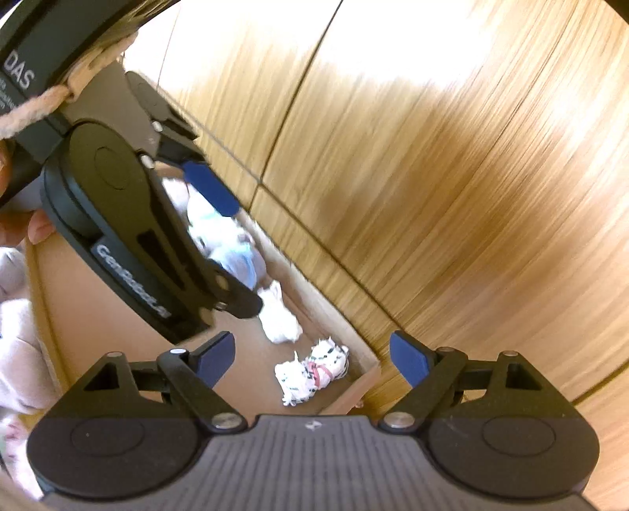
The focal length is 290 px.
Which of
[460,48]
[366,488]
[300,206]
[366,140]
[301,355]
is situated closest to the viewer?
[366,488]

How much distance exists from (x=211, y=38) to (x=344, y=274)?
377 millimetres

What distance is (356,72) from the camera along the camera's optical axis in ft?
0.648

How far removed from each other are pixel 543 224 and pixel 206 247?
26.6 centimetres

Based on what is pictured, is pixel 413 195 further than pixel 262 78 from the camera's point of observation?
No

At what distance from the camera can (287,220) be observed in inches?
11.89

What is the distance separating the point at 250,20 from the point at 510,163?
1.040 feet

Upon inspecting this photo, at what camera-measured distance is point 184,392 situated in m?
0.065

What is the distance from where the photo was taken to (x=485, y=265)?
18.1 cm

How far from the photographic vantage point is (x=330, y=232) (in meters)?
0.269

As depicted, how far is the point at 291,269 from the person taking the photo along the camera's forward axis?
282 mm

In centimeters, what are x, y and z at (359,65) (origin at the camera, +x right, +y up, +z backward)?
(3.4, 16.3, -19.3)

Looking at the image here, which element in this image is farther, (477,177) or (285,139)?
(285,139)

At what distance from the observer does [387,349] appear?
254 millimetres

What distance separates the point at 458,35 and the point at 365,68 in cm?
8.1

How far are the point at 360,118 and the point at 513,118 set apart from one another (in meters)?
0.119

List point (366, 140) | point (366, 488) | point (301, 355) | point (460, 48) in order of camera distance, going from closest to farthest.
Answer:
point (366, 488), point (460, 48), point (366, 140), point (301, 355)

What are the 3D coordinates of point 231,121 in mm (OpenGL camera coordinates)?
(-105, 181, -319)

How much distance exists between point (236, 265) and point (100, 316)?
0.126m

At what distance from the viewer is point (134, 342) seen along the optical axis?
192mm

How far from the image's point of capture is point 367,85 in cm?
19.7

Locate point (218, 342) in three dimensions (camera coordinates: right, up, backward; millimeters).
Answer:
(-38, -29, -108)

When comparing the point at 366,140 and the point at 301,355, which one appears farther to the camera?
the point at 301,355
